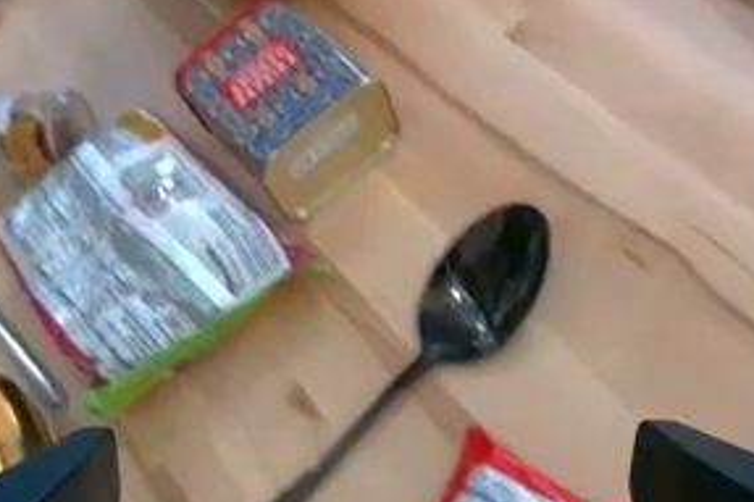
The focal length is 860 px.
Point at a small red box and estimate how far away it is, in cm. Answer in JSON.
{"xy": [277, 101], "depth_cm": 36.4}
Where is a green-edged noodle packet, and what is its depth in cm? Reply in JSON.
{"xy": [135, 253], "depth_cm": 36.7}
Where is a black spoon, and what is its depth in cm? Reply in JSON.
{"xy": [382, 395], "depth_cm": 34.0}
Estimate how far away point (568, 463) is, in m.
0.308
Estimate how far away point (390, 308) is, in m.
0.358
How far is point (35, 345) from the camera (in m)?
0.408
